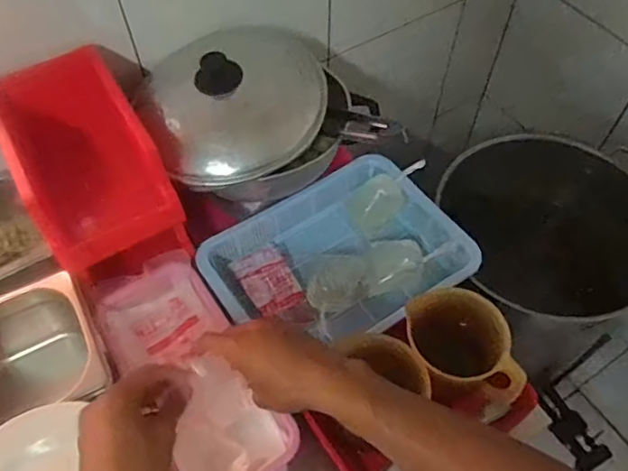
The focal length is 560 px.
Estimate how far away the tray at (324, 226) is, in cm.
72.4
